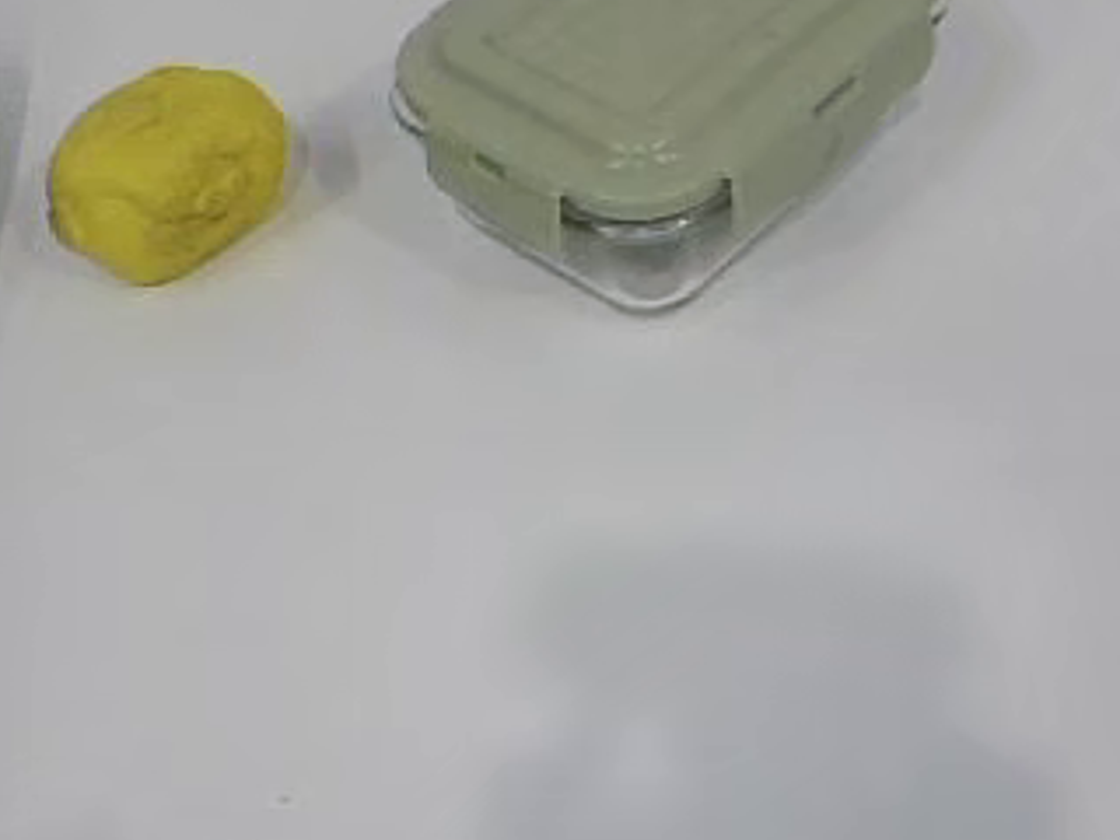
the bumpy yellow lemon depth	450mm
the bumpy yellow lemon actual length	66mm
